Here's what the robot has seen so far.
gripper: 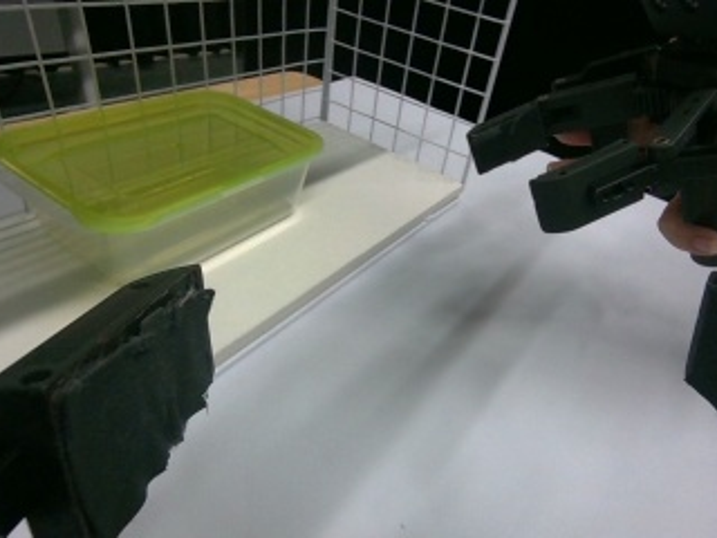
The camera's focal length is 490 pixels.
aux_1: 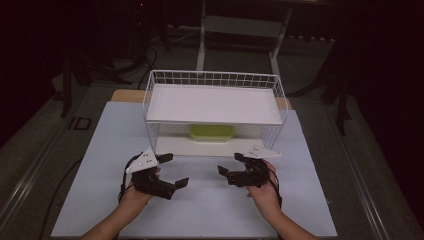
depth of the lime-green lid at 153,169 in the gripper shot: 12 inches
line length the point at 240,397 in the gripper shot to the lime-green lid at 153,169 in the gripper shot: 6 inches
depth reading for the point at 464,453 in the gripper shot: 9 inches
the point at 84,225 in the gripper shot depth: 8 inches
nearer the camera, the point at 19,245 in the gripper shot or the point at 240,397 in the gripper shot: the point at 240,397 in the gripper shot
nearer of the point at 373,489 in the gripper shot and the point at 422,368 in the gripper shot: the point at 373,489 in the gripper shot
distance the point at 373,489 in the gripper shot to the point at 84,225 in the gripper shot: 6 inches
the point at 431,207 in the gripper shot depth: 15 inches
